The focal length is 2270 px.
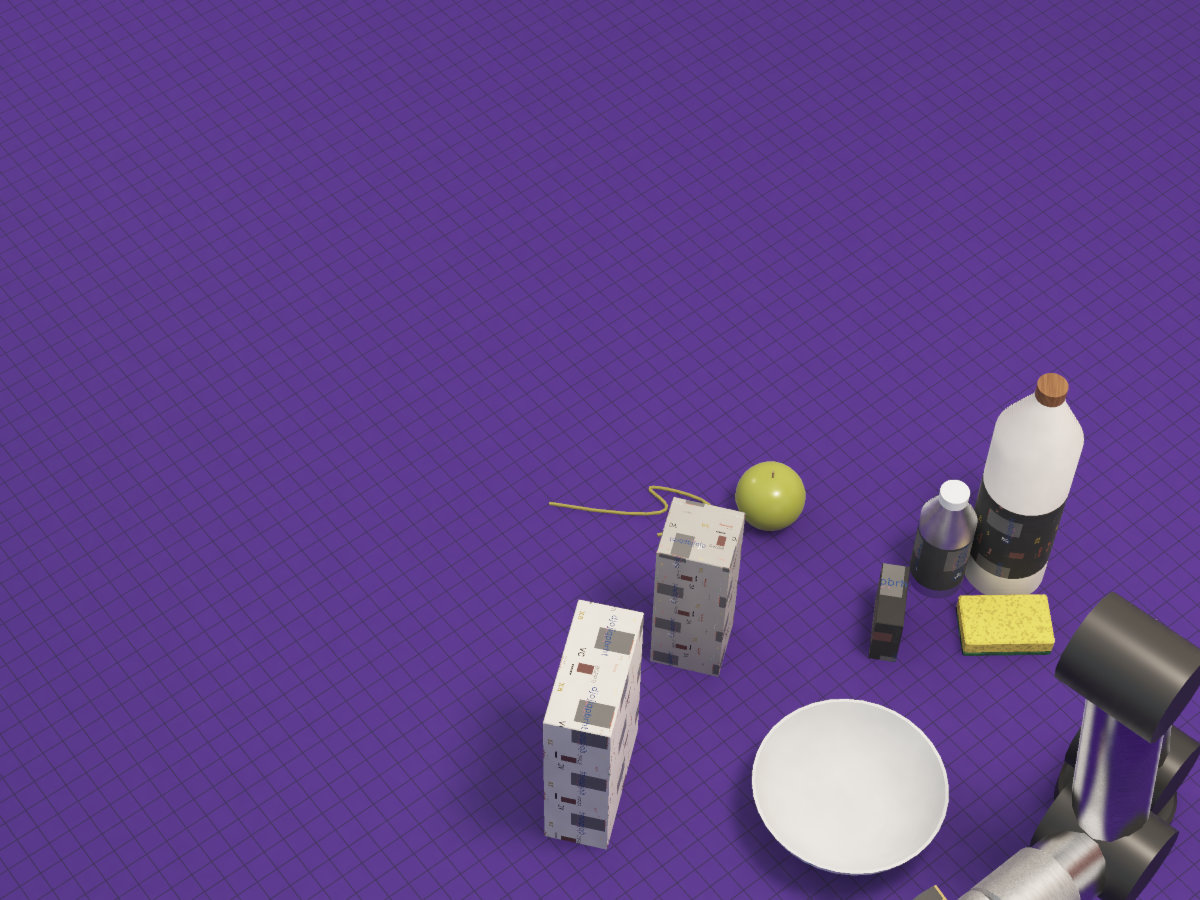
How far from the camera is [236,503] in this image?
2472mm

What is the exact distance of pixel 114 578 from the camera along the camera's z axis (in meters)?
2.41

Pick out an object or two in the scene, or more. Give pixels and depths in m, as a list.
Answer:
- bottle (943,542): 2.328 m
- sponge (1004,625): 2.360 m

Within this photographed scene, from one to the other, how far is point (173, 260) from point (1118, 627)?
128.9 centimetres

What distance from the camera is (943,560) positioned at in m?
2.35

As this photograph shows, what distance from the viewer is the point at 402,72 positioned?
287.9 centimetres

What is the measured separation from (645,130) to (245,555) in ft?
2.55

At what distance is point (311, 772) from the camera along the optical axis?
2.27 m

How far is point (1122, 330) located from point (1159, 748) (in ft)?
2.68

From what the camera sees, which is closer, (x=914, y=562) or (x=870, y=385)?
(x=914, y=562)

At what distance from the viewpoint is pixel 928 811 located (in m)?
2.22

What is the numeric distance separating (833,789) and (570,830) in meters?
0.27

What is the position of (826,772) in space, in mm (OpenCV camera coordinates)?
(227, 324, 2276)

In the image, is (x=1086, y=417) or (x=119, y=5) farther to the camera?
(x=119, y=5)

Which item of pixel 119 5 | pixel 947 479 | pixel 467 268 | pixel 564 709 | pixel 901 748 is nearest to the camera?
pixel 564 709

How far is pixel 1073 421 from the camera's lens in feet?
7.30

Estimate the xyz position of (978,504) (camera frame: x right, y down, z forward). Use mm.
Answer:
(391, 56, 2340)

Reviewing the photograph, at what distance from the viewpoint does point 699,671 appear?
7.703 feet
